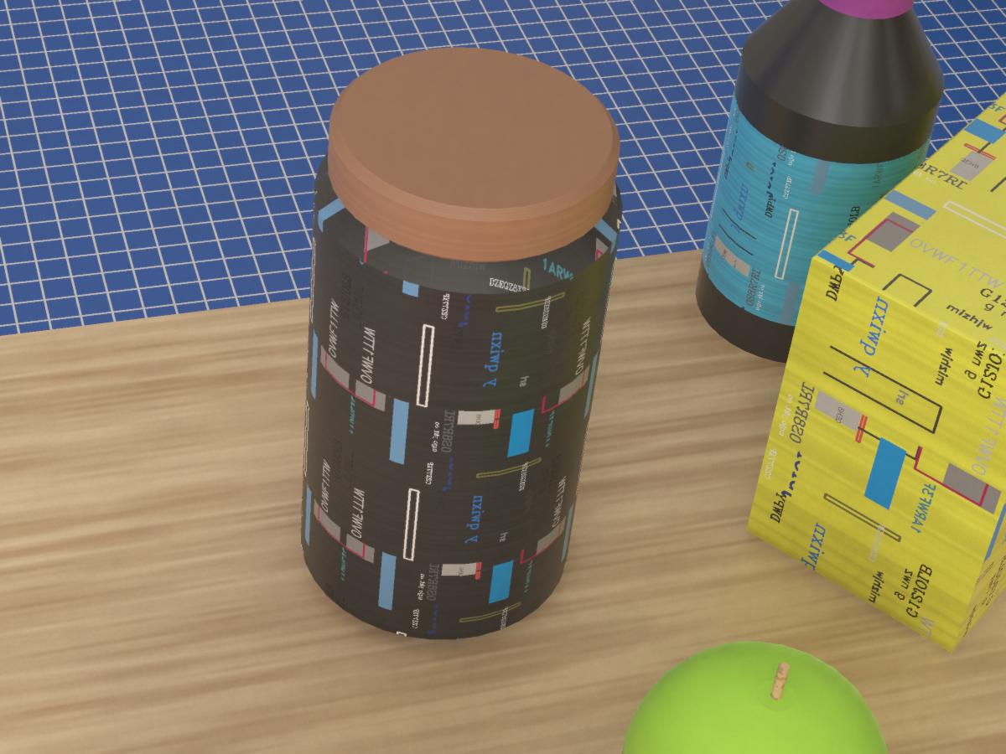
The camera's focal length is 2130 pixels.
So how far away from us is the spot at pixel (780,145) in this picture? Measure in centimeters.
60.3
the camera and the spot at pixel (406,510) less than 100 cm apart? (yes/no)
yes
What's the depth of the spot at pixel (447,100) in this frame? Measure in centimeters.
48.9
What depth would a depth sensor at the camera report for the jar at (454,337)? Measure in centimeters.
47.8
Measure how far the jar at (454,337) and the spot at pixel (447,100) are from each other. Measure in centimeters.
5.6
